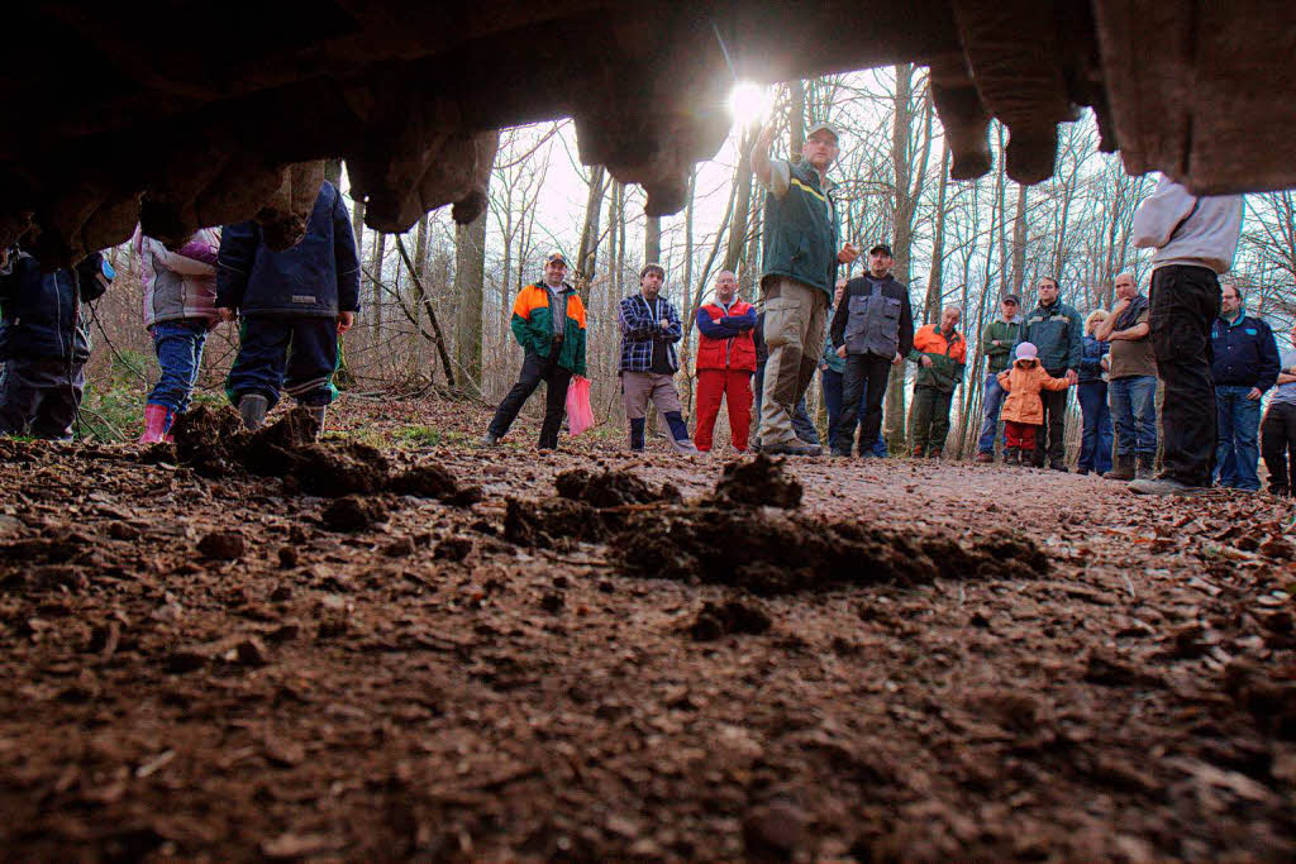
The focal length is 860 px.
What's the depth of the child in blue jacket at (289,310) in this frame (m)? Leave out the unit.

3.52

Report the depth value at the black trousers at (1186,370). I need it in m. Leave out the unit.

3.46

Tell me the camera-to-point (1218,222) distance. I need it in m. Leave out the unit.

3.35

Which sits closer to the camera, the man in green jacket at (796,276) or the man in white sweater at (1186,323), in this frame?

man in white sweater

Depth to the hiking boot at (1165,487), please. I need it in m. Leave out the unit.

3.63

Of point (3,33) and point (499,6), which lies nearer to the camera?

point (499,6)

